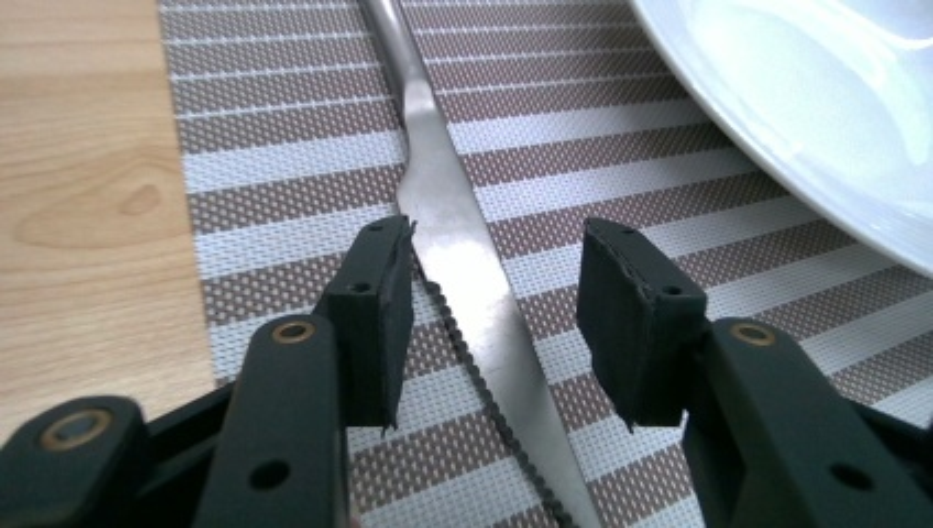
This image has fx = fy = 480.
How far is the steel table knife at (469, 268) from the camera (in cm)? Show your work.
Actual span: about 2.0 cm
Endpoints: (427, 286), (499, 257)
Span in the image = sqrt((499 - 427)^2 + (286 - 257)^2) = 78 px
Distance = focal length * actual span / span in the image = 480 * 2.0 / 78 = 12.3 cm
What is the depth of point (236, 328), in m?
0.104
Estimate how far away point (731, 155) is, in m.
0.166
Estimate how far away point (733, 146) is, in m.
0.168
